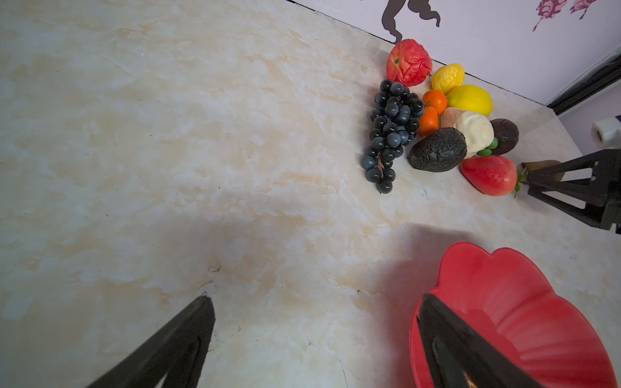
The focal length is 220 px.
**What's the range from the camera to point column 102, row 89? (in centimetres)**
22.7

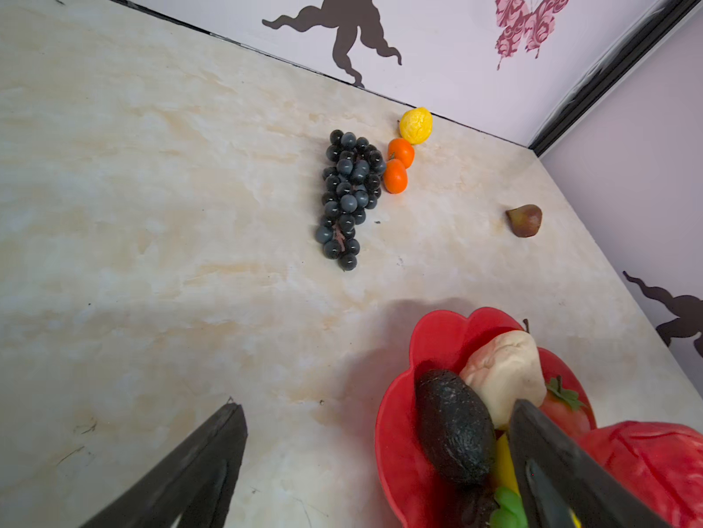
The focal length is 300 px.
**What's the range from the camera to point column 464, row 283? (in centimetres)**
38.0

